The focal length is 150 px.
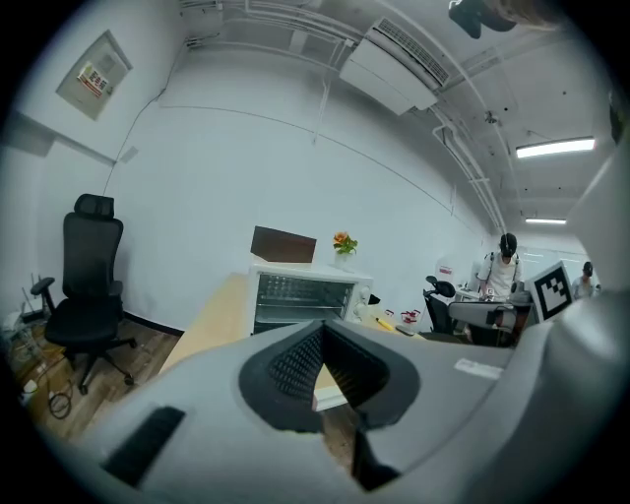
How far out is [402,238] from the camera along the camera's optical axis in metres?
1.667

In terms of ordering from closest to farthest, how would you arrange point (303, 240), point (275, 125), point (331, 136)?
point (303, 240) < point (275, 125) < point (331, 136)

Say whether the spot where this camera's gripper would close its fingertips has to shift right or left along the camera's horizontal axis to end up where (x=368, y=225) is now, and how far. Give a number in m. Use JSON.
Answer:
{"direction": "right", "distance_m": 0.511}

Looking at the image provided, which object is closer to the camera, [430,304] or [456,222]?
[430,304]

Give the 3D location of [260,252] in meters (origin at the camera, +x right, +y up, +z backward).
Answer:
(-0.187, -0.010, -0.459)

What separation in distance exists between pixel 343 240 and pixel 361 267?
1048mm

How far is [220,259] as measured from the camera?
107.1cm

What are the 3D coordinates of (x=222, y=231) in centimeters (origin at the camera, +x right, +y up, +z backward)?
(-75.9, 14.0, -105.9)

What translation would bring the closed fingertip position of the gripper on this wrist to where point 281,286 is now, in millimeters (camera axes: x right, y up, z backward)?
(-176, -116, -536)

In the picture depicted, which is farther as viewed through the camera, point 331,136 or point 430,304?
point 331,136

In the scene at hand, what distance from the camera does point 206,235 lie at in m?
1.016

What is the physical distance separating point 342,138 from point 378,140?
507mm

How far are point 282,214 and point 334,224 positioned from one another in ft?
1.582

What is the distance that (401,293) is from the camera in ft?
5.805

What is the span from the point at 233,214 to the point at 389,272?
1708 millimetres

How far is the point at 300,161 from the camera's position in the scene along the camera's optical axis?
1.209m

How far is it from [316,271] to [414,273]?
1.923 meters

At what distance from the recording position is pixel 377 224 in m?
1.524

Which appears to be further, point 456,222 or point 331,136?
point 456,222

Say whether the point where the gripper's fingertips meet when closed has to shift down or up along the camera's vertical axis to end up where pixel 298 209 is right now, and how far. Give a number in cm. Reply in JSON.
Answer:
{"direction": "up", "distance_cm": 39.9}

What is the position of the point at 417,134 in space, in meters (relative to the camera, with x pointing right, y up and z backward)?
(1.502, 1.746, -1.663)

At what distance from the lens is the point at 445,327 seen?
88.7cm

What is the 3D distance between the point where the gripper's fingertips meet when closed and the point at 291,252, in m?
0.401

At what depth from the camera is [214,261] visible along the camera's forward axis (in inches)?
41.49

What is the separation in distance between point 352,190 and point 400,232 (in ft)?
2.584

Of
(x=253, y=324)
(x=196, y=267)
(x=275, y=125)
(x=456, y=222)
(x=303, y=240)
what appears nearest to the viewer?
(x=253, y=324)

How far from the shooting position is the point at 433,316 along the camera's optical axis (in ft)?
3.592
